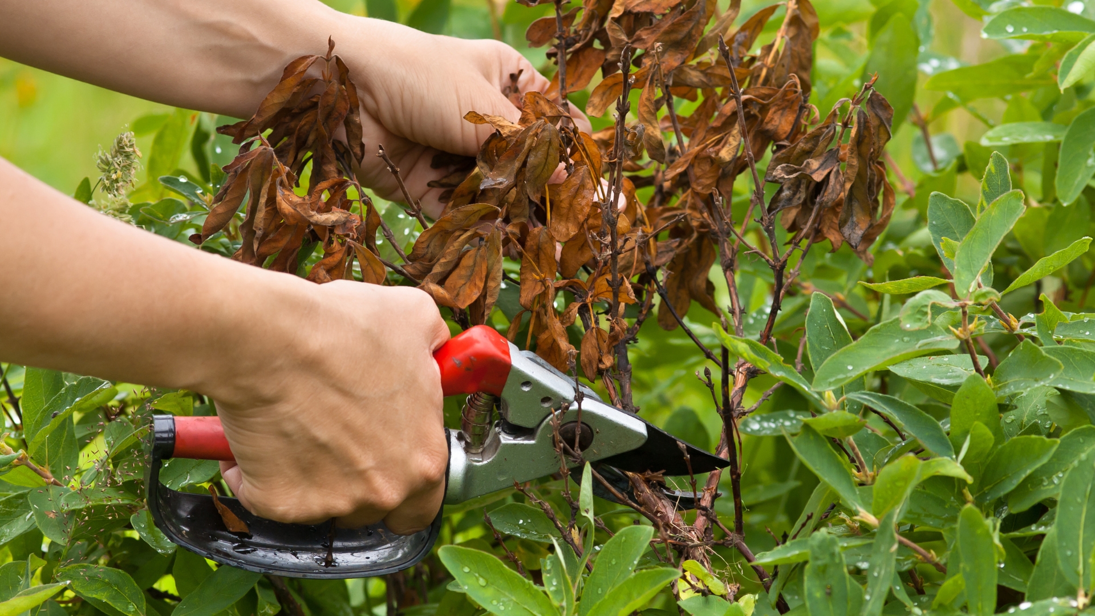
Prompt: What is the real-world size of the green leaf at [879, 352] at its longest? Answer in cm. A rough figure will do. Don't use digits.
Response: Four centimetres.

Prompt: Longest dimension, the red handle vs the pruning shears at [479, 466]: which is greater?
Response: The pruning shears.

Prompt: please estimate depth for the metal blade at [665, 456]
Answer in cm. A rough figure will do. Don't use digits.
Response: Forty-five centimetres.

